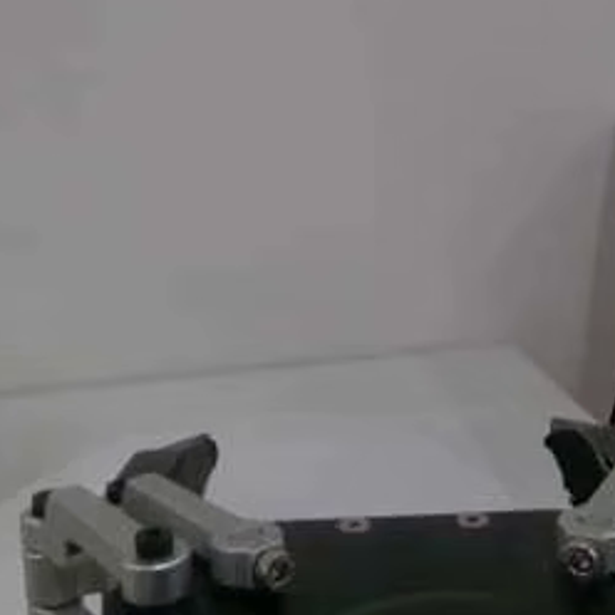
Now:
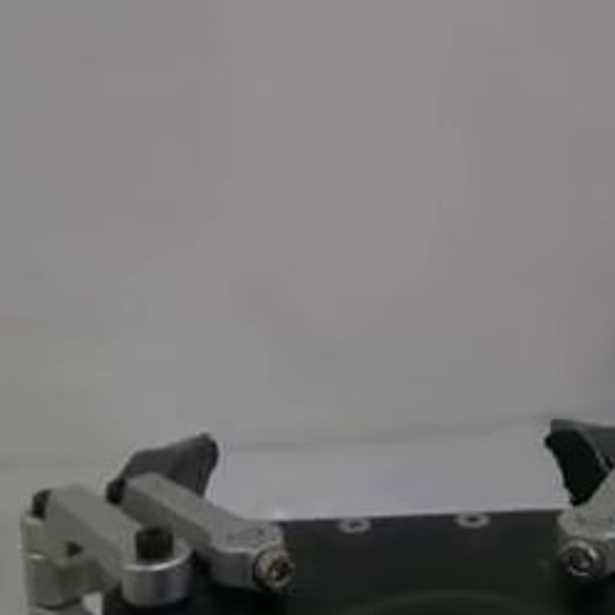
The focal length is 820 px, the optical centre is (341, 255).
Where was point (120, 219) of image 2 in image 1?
[2, 151]
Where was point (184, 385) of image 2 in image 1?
[71, 318]
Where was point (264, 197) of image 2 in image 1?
[150, 130]
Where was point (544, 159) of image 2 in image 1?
[423, 99]
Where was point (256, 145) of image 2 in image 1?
[142, 78]
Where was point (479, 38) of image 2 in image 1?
out of view
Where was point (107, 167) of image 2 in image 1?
out of view
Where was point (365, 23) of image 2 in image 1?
out of view
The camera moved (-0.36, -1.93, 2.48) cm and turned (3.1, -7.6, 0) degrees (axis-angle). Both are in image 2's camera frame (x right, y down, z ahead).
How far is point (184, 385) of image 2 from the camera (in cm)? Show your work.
Same point in image 1: (71, 318)
Lens distortion: small
Corrected for the turn = (71, 318) rotated by (-3.1, 7.6, 0) degrees = (186, 360)
Disparity in y = 360 − 385 = -25 px
Pixels from centre = 360 − 255 = 105 px
Depth = (focal length × move down − pixels from centre × move ahead) ÷ disparity = (820 × (-1.93) − 105 × 2.48) ÷ (-25) = (-1582.6 − 260.4) ÷ (-25) = -1843 ÷ (-25) = 73.7 cm
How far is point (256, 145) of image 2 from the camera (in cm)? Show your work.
Same point in image 1: (142, 78)
Lens distortion: small
Corrected for the turn = (142, 78) rotated by (-3.1, 7.6, 0) degrees = (256, 127)
Disparity in y = 127 − 145 = -18 px
Pixels from centre = 127 − 255 = -128 px
Depth = (focal length × move down − pixels from centre × move ahead) ÷ disparity = (820 × (-1.93) − (-128) × 2.48) ÷ (-18) = (-1582.6 − (-317.44)) ÷ (-18) = -1265.16 ÷ (-18) = 70.3 cm
